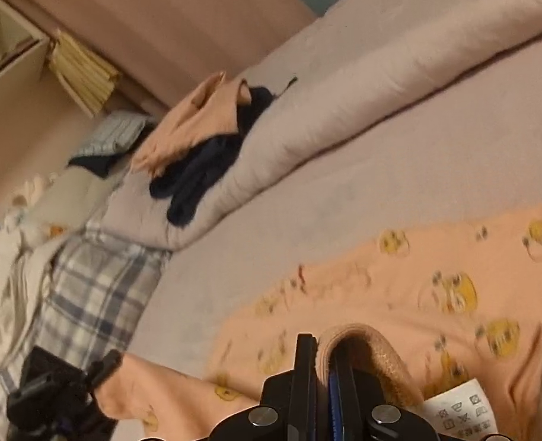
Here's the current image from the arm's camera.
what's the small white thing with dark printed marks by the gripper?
a tag or label

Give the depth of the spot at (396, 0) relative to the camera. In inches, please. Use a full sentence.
From the look of it, the spot at (396, 0) is 19.8 inches from the camera.

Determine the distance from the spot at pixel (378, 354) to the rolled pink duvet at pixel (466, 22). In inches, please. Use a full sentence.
From the spot at pixel (378, 354) to the rolled pink duvet at pixel (466, 22) it is 12.7 inches.

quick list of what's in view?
A bed with pale bedding, orange printed fabric, a plaid cloth, a pile of orange and dark clothes, and black gripper parts.

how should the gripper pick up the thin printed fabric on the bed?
pinch an edge gently and lift slowly

